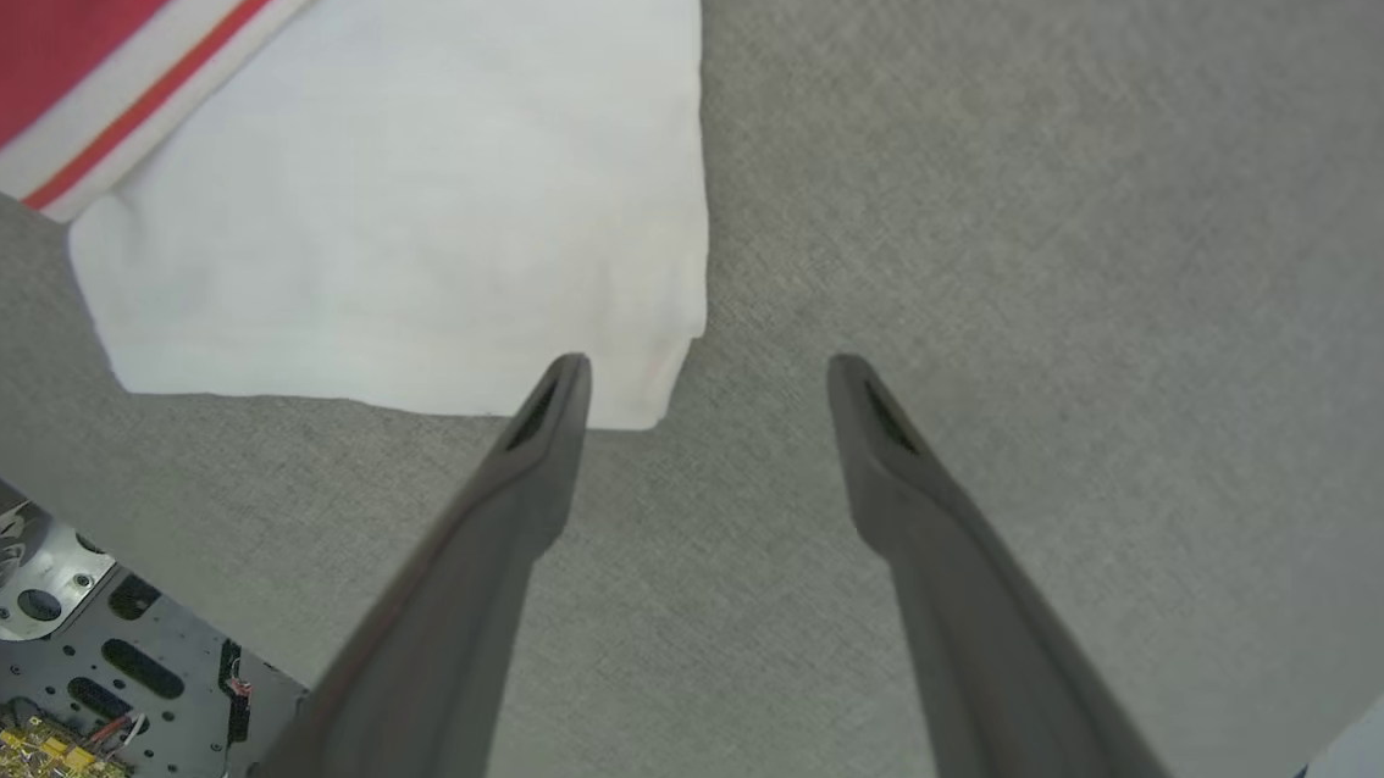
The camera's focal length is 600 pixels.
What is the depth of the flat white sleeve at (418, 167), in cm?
13.3
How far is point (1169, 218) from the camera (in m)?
0.157
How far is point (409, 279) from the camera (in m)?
0.138
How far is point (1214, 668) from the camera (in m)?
0.209
